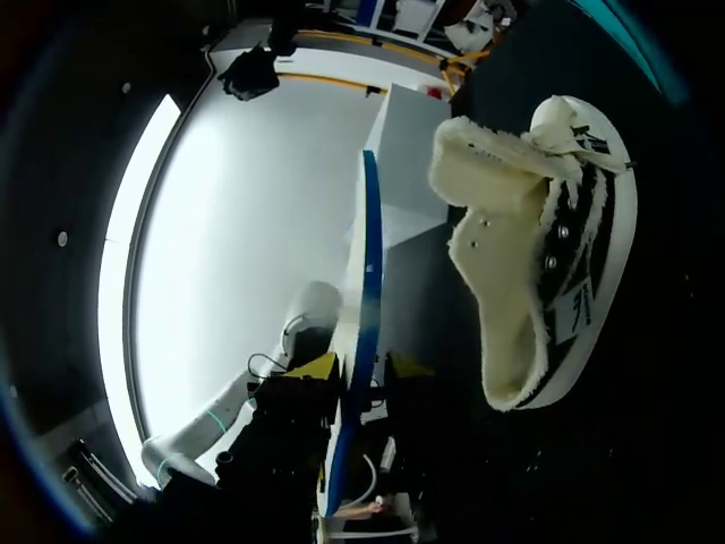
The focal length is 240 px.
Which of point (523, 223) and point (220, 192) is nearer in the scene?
point (523, 223)

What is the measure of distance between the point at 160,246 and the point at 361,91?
6.738 ft

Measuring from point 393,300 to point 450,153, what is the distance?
48.5 centimetres

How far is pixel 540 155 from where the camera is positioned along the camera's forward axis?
0.277 ft

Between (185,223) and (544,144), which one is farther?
(185,223)

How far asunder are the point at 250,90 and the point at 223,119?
67.8 centimetres

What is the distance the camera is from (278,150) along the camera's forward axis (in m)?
1.519

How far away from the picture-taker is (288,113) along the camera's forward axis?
5.026 feet

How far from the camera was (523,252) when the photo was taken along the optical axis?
14.5cm

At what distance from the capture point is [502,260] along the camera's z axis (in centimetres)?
15.3

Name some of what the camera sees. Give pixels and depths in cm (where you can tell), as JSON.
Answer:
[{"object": "fleece-lined shoe", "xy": [532, 260], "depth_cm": 9.0}, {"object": "insole", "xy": [366, 283]}]

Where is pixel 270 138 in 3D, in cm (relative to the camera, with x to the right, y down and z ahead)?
(-70.4, -97.7, 150.9)

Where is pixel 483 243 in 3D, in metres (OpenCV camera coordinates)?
(0.086, -0.019, 0.158)

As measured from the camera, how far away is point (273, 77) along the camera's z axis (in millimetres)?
979

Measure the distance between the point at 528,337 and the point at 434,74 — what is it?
2.294m

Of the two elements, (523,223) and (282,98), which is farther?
(282,98)

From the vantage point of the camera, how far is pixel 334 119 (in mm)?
1589

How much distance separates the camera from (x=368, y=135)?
1.631 m
